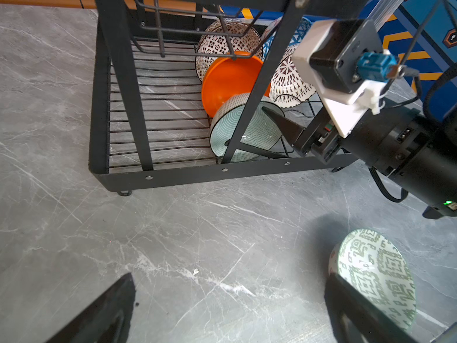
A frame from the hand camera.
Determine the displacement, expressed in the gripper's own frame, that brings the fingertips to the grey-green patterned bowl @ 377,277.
Right by 225 millimeters; down by 180 millimeters; forward by 136 millimeters.
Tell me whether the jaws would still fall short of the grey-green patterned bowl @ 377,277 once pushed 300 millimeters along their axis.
No.
